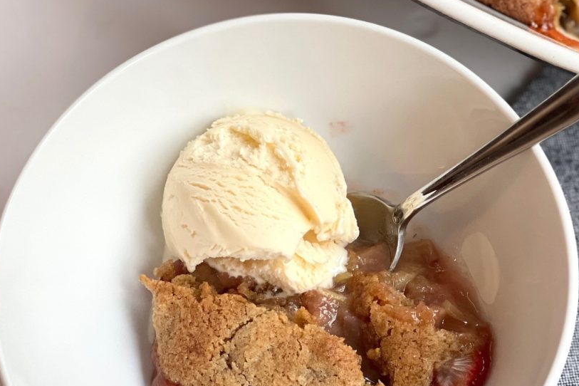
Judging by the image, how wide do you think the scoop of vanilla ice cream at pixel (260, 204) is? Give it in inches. 2.4 inches
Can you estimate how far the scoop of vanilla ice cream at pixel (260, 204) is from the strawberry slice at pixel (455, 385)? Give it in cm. 7.9 centimeters
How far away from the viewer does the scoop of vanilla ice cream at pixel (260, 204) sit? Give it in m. 0.325 meters
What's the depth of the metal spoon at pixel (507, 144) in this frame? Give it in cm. 31.6 centimeters
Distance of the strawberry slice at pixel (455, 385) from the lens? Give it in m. 0.317 meters
